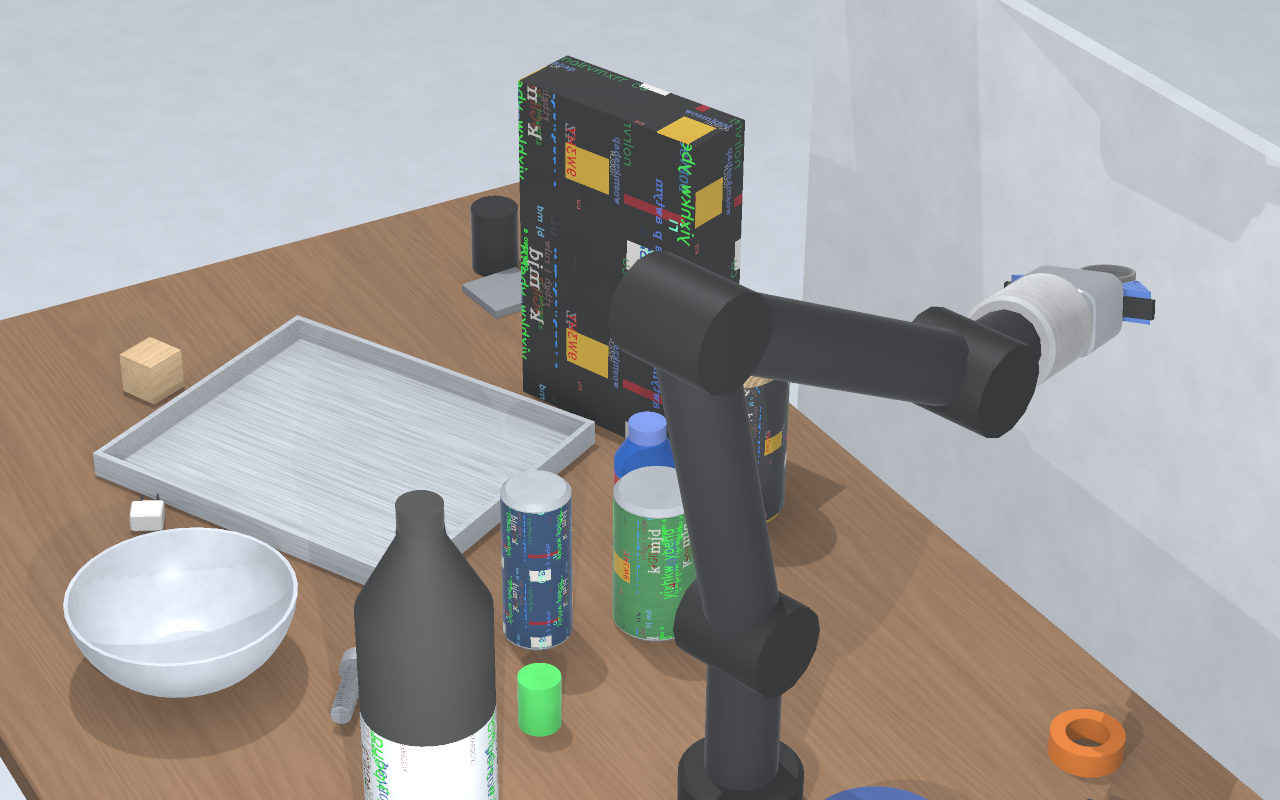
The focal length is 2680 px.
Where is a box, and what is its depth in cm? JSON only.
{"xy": [607, 212], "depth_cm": 217.4}
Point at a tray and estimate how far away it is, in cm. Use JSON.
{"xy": [338, 446], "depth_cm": 225.7}
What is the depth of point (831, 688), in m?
1.99
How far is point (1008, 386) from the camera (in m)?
1.76
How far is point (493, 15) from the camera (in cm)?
468.0
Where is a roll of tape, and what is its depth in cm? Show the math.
Position in the image: (1083, 755)
Endpoints: (1049, 737), (1123, 748)
Size in the image = sqrt((1123 - 1049)^2 + (748 - 737)^2) = 75 px
Physical size: about 5.3 cm
Distance = focal length * physical size / size in the image = 2680 * 5.3 / 75 = 189.4 cm
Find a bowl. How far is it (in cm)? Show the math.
Position in the image: (181, 610)
Endpoints: (69, 628), (296, 596)
Size in the image = sqrt((296 - 69)^2 + (628 - 596)^2) = 229 px
Physical size: about 16.7 cm
Distance = focal length * physical size / size in the image = 2680 * 16.7 / 229 = 195.4 cm
